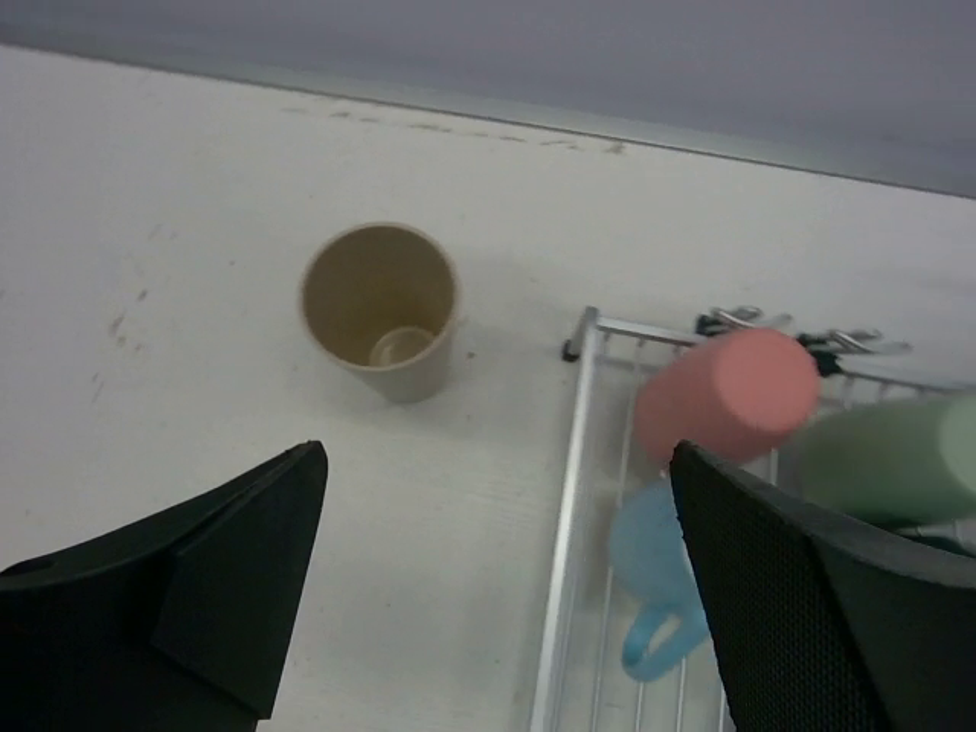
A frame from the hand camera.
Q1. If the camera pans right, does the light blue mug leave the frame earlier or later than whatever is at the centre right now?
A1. later

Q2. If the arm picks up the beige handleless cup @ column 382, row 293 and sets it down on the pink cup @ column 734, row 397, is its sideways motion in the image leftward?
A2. no

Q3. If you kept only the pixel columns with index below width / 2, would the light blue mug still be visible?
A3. no

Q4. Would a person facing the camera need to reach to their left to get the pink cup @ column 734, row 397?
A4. yes

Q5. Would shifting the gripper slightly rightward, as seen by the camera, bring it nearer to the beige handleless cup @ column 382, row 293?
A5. no

